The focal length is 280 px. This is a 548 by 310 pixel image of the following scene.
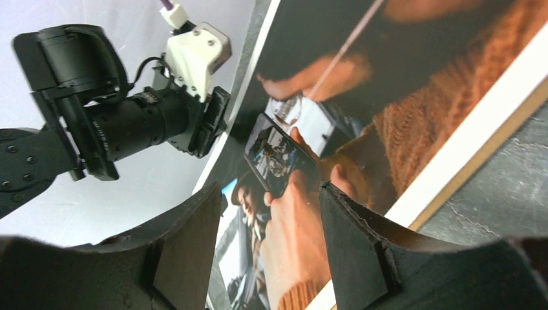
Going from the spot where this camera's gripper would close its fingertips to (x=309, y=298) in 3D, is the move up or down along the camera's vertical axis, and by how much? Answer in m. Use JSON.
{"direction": "down", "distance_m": 0.115}

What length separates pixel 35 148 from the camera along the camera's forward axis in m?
0.216

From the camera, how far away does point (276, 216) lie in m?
0.314

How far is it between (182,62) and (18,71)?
26.5 cm

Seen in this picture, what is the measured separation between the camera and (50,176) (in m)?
0.224

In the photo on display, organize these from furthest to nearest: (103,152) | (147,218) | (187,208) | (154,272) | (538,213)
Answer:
1. (147,218)
2. (103,152)
3. (538,213)
4. (187,208)
5. (154,272)

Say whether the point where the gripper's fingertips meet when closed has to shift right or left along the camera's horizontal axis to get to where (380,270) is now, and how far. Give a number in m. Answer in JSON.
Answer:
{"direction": "right", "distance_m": 0.027}

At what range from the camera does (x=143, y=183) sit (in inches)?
20.92

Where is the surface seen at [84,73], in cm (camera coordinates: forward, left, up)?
(23.6, 16.0, 7.0)

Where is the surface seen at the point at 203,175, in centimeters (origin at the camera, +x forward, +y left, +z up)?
(51.1, 12.7, -3.7)

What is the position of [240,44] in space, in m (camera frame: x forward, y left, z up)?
(0.508, 0.059, 0.204)

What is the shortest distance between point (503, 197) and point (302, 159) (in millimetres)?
168

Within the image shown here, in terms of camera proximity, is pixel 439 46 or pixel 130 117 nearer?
pixel 439 46

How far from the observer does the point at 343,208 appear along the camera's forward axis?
0.102 m

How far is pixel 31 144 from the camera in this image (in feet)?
0.704

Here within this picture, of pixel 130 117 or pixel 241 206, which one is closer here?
pixel 130 117

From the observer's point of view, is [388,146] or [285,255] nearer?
[388,146]

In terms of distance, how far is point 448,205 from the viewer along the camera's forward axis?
169mm

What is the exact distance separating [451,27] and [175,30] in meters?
0.244

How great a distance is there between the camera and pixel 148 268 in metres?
0.063

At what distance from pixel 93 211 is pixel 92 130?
0.338 meters

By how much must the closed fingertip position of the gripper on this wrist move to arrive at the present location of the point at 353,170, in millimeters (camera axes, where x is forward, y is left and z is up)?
(81, -68, 4)

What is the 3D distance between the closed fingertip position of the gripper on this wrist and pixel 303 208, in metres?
0.135

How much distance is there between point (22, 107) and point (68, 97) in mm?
241

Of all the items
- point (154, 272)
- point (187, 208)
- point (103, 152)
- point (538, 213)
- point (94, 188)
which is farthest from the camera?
point (94, 188)

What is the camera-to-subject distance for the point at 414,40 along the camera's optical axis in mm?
196
